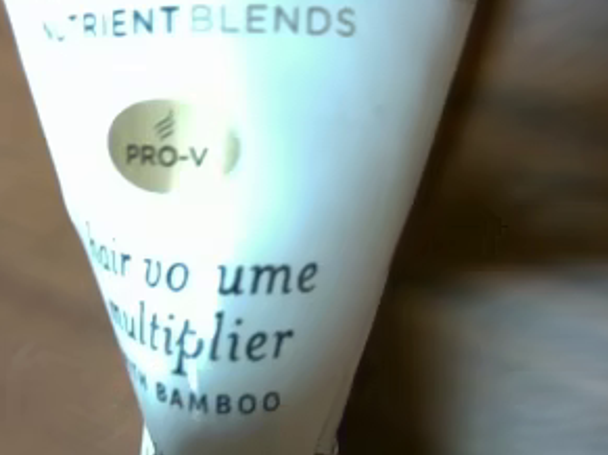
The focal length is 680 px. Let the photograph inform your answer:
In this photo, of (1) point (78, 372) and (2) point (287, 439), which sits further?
(1) point (78, 372)

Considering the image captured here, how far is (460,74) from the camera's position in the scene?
0.094 metres

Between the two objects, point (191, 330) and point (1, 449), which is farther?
point (1, 449)

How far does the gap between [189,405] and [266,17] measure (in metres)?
0.040

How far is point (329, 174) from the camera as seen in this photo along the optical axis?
0.218 feet

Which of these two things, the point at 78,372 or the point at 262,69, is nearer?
the point at 262,69

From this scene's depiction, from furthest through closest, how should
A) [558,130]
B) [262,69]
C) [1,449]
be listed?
1. [1,449]
2. [558,130]
3. [262,69]

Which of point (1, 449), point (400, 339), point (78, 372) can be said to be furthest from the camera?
point (1, 449)

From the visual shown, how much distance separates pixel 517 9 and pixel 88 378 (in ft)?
0.407

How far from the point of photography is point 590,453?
11.1cm

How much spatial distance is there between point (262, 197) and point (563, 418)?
0.072 m

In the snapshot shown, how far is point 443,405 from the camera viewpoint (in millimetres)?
119

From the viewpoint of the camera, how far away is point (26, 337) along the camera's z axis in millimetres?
163

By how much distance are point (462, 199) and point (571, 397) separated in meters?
0.036

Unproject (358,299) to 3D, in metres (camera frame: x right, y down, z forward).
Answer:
(0.006, 0.008, 0.074)

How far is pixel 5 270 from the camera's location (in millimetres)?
155

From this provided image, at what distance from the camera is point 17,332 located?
163 mm

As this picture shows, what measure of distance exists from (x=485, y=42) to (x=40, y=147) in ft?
0.287

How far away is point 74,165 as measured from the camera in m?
0.072

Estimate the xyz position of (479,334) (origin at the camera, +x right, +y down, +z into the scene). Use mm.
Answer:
(27, 17, 110)

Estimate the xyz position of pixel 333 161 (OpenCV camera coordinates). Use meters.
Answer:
(0.003, -0.006, 0.066)

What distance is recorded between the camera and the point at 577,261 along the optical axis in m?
0.098
